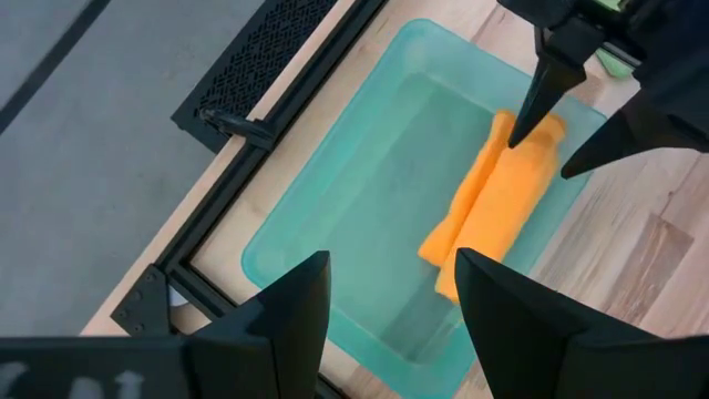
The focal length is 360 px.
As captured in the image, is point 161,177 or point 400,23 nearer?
point 400,23

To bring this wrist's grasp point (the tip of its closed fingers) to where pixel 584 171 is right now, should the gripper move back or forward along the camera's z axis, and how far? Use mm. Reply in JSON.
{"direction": "forward", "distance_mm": 148}

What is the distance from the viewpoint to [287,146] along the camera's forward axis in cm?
35.5

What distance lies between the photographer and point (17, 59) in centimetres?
129.1

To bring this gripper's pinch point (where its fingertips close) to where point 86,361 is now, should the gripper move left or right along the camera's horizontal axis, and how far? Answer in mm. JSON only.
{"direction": "left", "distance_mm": 37}

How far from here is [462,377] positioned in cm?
30.3

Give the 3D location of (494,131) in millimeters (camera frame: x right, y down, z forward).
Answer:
(122, -64, 317)

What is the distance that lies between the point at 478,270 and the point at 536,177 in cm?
23.5

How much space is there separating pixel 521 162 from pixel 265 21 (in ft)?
1.605

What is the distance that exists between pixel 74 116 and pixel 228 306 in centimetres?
131.2

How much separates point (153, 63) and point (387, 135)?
3.975 feet

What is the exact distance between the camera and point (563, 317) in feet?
0.207

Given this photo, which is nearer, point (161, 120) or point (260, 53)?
point (260, 53)

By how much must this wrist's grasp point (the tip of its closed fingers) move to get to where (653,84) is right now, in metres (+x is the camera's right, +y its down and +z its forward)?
(0.144, -0.081, 0.075)

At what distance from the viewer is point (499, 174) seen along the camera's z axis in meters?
0.298

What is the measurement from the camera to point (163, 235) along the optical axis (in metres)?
0.327

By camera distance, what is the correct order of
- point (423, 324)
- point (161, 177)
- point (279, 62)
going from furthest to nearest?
point (161, 177) → point (279, 62) → point (423, 324)

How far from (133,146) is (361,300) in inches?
46.14

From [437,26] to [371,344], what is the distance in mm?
310

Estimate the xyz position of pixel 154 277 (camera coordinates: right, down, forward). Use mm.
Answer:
(-178, 65, 312)

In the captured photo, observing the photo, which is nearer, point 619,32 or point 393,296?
point 619,32

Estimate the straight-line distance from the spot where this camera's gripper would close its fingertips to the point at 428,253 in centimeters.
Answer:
21.7

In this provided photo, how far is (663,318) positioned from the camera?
0.297 m

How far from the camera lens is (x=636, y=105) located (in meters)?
0.225

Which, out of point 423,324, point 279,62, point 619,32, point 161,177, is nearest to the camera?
point 619,32

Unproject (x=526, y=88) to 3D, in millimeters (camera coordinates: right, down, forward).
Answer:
(162, -110, 341)

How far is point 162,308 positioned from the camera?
306 mm
